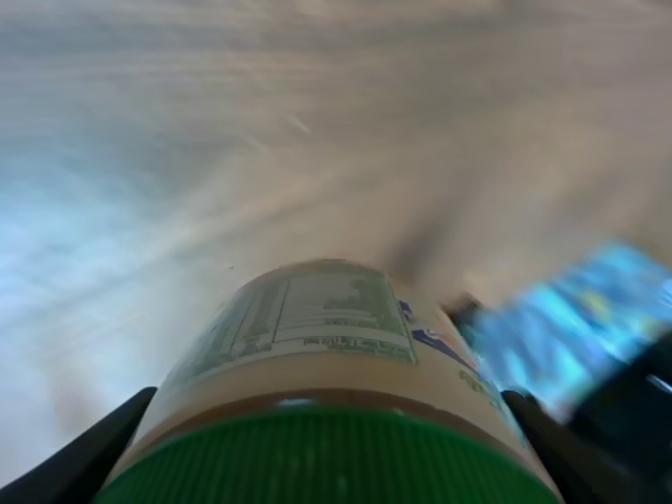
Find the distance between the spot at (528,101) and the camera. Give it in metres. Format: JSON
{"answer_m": 0.340}
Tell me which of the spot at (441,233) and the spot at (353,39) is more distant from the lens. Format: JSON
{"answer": "spot at (441,233)"}
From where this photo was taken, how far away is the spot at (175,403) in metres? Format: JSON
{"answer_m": 0.067}
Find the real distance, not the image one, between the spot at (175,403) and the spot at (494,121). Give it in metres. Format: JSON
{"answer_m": 0.318}
